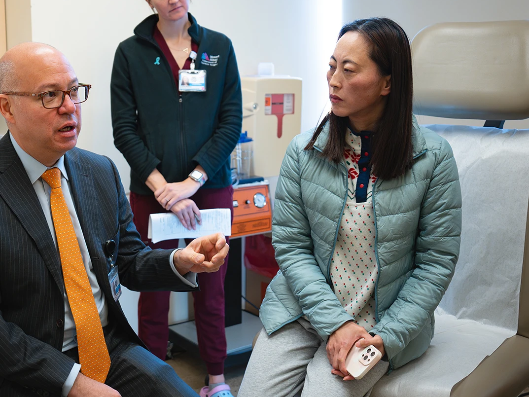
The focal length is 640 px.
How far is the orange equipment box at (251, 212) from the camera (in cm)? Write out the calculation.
Edges: (251, 183), (250, 235)
Physical size ≈ 24.2 cm
Apparent size = √((251 - 250)² + (235 - 183)²) = 52 px
Distance = focal length × physical size / apparent size = 640 × 24.2 / 52 = 297.8 cm
